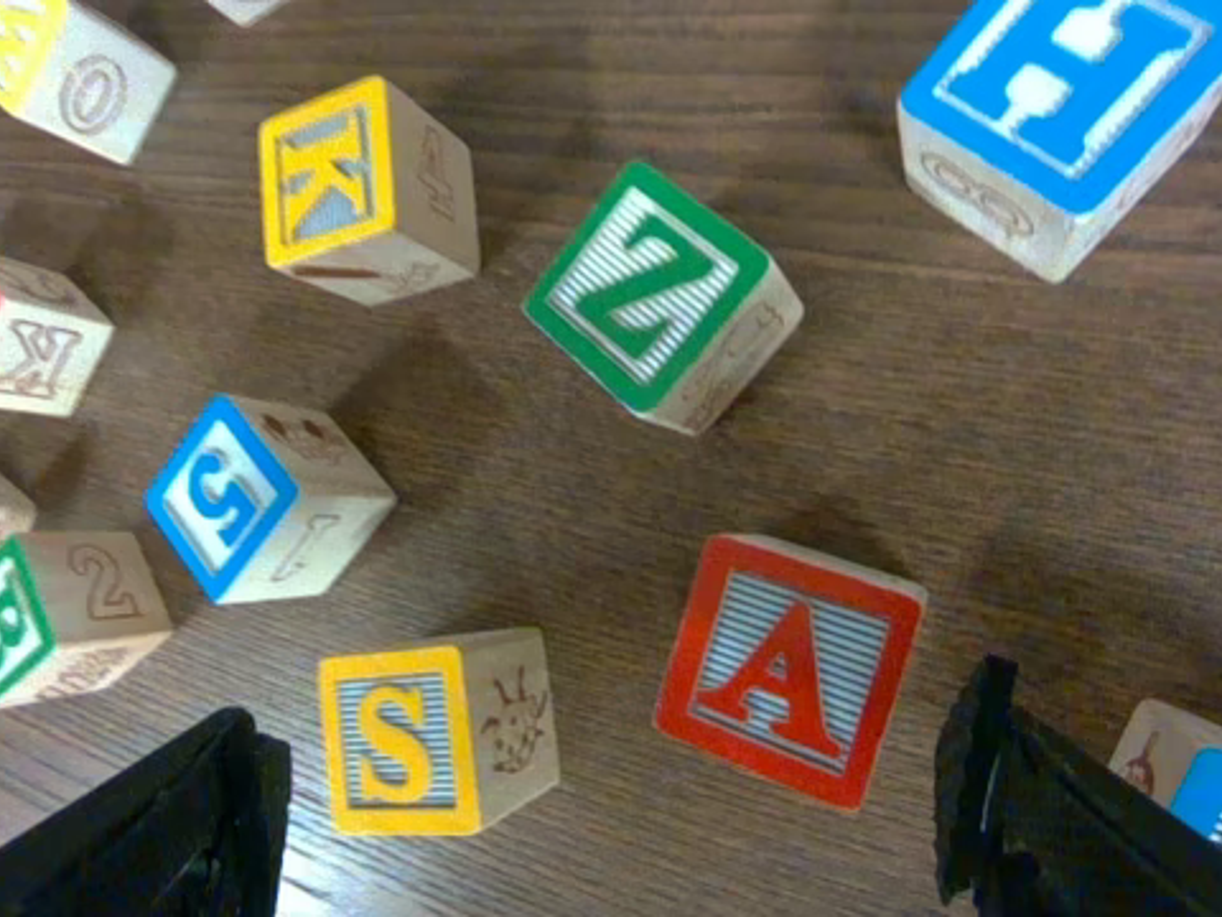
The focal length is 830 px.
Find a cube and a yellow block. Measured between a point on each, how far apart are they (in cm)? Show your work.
Cube: at (436, 709), depth ≈ 13.7 cm
Yellow block: at (324, 141), depth ≈ 15.6 cm
Gap across the image ≈ 10.4 cm
Depth gap = 15.6 − 13.7 = 1.9 cm
Distance = √(gap across the image² + depth gap²) = √(10.4² + 1.9²) = 10.6 cm
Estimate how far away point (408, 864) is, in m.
0.17
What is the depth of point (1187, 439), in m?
0.12
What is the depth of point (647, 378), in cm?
12.8
